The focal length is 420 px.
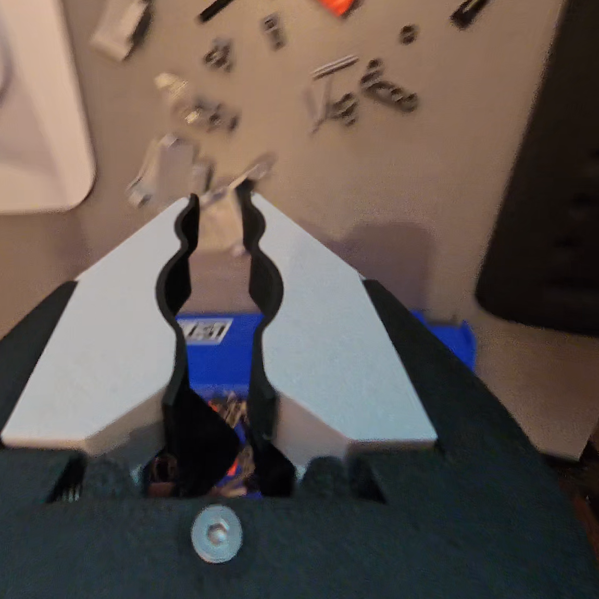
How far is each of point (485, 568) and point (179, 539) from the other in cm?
3.4

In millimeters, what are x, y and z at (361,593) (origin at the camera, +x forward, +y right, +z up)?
(51, 5, -30)

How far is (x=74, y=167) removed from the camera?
252 millimetres

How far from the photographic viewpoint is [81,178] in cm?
25.5

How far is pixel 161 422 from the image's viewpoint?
0.231ft

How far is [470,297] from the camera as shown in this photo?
270mm

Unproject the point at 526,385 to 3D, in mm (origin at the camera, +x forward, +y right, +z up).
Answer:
(292, 129, -47)

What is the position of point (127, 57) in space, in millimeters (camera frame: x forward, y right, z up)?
(221, -104, 147)

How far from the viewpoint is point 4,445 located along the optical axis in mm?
59

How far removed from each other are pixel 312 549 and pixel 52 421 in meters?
0.04

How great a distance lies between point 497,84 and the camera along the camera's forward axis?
0.715ft

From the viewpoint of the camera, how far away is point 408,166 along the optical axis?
239 mm

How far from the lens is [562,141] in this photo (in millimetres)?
211

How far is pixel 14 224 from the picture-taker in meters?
0.28

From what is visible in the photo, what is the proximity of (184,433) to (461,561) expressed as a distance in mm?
61
